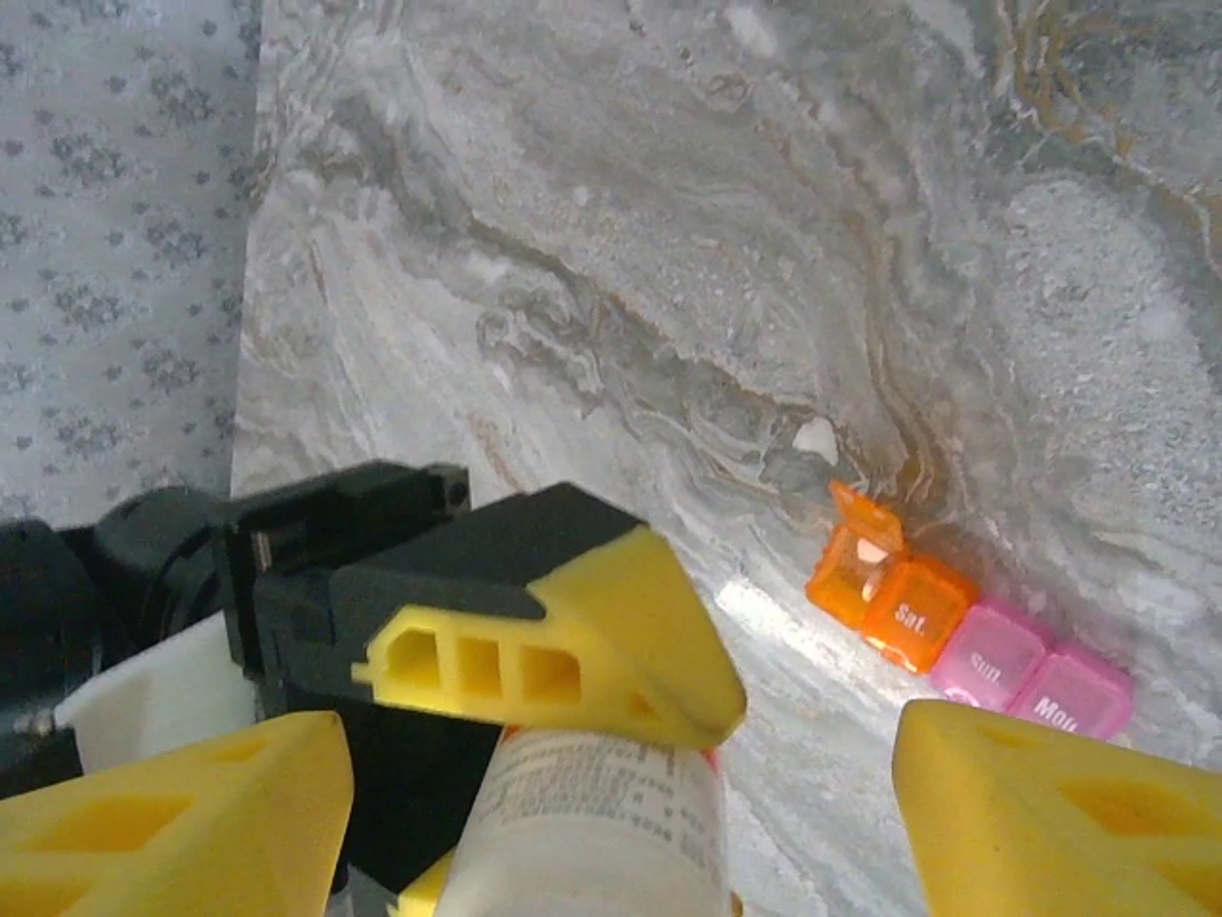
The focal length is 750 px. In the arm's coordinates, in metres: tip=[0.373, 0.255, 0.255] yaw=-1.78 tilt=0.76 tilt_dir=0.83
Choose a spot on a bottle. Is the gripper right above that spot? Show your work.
Bottle: pixel (587, 826)
Where the gripper would land: (1020, 504)
Error right in the picture ~ -0.009 m
Error up in the picture ~ -0.015 m
Picture right, in the arm's axes = (cos(yaw), sin(yaw)) = (cos(-1.78), sin(-1.78)) = (-0.208, -0.978)
Picture up, in the arm's axes = (-sin(yaw), cos(yaw)) = (0.978, -0.208)
Move = error right * picture right + error up * picture up = -0.009 * (-0.208, -0.978) + (-0.015) * (0.978, -0.208) = (-0.013, 0.012) m
Target = tip + move = (0.373, 0.255) + (-0.013, 0.012) = (0.360, 0.267) m
Distance to move = sqrt((-0.013)**2 + 0.012**2) = 0.018 m
Lined up (within 0.02 m)? 0.018 < 0.02, so yes
